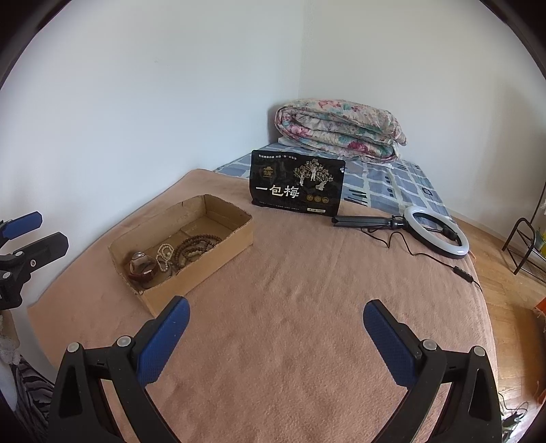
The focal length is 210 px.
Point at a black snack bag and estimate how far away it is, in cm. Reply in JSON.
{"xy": [285, 180], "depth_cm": 51.4}
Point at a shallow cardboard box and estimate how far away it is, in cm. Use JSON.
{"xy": [201, 214], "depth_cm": 48.9}
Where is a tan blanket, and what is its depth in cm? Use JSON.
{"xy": [275, 357], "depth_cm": 25.0}
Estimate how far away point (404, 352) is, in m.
0.06
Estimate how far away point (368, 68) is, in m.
1.04
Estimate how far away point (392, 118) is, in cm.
84.5
